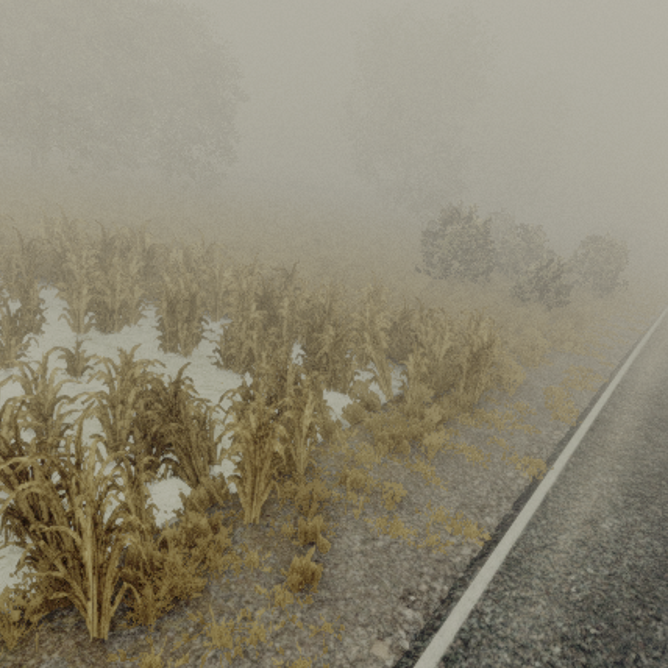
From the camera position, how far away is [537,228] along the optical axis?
27.9 metres

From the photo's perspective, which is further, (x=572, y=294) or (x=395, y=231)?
(x=395, y=231)

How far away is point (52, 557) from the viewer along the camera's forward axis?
4949 mm

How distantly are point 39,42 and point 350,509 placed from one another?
3471 centimetres

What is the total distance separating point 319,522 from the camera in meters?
6.39

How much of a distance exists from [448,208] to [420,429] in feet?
79.8

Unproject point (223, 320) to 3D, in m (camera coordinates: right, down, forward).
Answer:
(-3.07, -0.37, 14.54)

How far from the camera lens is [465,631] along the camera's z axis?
206 inches

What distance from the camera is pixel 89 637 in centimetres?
487

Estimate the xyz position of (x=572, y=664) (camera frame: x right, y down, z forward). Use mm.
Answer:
(2483, 3433, 4939)

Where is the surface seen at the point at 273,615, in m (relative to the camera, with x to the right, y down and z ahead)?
(-0.62, 3.00, 5.33)

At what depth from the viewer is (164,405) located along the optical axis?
8.11m

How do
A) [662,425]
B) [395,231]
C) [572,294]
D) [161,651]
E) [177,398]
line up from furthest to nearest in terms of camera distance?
[395,231]
[572,294]
[662,425]
[177,398]
[161,651]

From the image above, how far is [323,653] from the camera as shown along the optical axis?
493 cm

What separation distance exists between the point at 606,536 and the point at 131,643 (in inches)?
248

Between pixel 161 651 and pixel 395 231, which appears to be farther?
pixel 395 231

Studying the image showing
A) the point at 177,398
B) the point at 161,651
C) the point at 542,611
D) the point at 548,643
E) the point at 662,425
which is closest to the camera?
the point at 161,651

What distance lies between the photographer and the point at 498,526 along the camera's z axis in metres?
7.14

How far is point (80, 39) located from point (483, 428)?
32744 mm

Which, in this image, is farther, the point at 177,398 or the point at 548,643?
the point at 177,398
